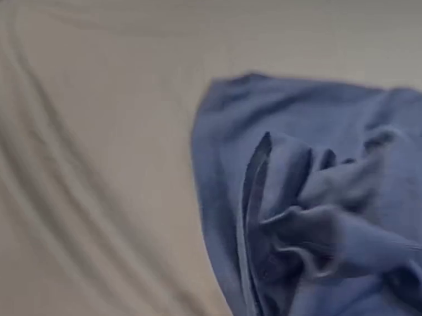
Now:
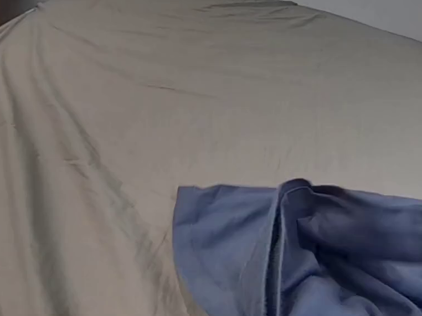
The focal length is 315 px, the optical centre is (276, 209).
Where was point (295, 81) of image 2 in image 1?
[306, 11]
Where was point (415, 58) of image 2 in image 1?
out of view
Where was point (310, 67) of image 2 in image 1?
out of view
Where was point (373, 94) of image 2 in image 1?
[400, 23]
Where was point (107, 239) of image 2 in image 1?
[63, 223]
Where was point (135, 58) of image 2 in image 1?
[115, 9]
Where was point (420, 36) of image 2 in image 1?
out of view
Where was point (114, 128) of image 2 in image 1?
[84, 81]
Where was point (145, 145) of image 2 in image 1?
[120, 94]
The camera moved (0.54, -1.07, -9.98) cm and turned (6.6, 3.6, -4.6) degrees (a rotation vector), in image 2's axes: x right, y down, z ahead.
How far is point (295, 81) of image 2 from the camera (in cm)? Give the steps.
In image 1: (306, 11)
Lens distortion: too large to triangulate
Depth ≈ 56.1 cm
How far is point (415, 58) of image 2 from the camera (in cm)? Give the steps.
In image 1: out of view, so can't triangulate
Depth ≈ 88.4 cm
